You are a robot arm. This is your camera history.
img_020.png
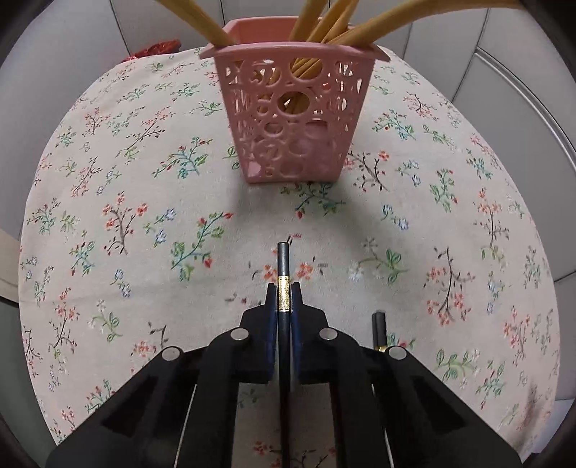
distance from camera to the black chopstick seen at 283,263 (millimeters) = 126
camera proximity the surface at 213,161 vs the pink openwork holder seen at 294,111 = pink openwork holder seen at 294,111
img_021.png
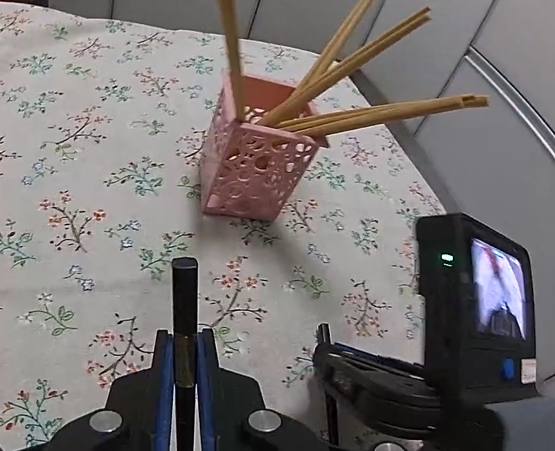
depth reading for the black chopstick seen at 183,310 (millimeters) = 117
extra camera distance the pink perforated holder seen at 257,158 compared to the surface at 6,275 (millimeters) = 66
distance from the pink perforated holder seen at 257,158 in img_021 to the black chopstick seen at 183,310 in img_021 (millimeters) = 192
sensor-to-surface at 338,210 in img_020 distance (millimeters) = 142
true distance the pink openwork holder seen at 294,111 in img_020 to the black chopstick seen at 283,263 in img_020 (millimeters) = 82
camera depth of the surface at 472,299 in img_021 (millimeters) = 160
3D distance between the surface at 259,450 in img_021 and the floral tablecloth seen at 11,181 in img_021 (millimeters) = 306
